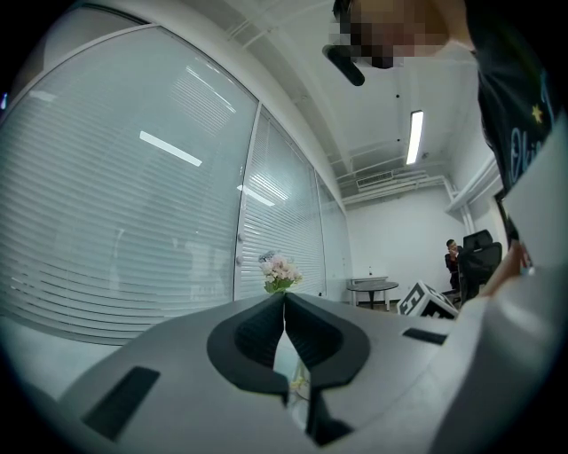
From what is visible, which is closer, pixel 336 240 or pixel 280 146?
pixel 280 146

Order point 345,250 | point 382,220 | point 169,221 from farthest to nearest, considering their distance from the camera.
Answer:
point 382,220
point 345,250
point 169,221

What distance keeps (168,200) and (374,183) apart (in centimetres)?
363.0

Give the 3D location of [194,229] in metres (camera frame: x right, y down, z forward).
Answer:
(-0.309, 0.008, 0.425)

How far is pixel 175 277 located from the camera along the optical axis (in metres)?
0.34

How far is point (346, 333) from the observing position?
0.165 ft

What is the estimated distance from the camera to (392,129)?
1812mm

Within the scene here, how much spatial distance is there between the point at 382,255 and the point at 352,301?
1.23 m

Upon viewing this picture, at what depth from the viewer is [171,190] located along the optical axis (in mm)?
370

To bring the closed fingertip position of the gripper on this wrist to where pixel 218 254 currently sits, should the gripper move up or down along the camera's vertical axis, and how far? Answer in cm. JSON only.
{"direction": "down", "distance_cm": 5.1}

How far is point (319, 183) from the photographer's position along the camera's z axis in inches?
73.31

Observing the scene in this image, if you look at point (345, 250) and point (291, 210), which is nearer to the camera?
point (291, 210)

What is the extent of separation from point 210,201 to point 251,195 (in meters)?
0.23

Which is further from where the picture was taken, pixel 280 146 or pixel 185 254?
pixel 280 146

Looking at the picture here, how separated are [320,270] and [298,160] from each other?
3.835ft

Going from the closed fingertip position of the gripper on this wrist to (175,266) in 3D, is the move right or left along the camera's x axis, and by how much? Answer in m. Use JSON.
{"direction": "left", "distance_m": 0.344}

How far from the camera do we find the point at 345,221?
123.61 inches

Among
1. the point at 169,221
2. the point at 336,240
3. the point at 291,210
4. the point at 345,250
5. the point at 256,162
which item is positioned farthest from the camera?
the point at 345,250

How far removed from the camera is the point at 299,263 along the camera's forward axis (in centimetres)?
94.8

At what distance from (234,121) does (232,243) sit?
0.72 meters

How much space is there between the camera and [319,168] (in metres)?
1.95

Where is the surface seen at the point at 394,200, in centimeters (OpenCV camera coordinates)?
(277.7, -64.8, 272.1)

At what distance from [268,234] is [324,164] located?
7.361 feet

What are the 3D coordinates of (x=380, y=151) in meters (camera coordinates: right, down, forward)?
(2.169, -1.683, 2.344)

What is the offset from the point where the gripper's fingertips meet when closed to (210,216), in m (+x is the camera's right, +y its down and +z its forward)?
(-0.286, -0.093, 0.374)

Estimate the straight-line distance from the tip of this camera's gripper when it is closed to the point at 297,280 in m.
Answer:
0.44

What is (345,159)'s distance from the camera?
8.720 feet
